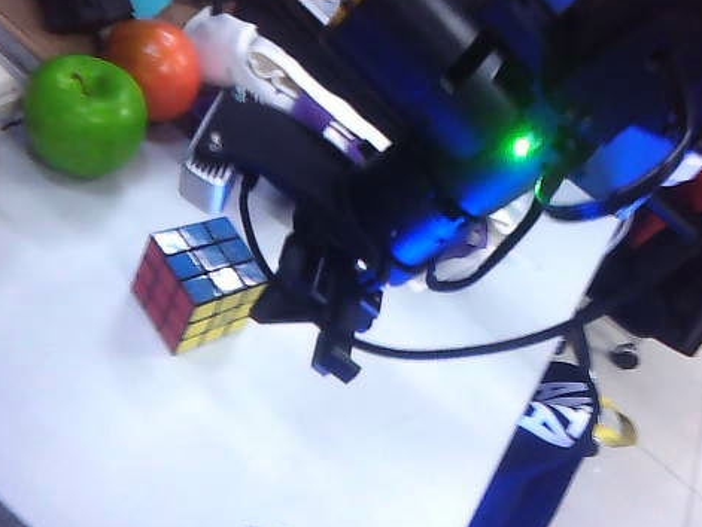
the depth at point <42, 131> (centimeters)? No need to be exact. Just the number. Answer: 44
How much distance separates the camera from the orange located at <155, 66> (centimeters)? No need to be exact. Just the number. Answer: 49
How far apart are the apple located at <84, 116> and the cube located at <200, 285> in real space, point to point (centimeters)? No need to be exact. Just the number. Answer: 14
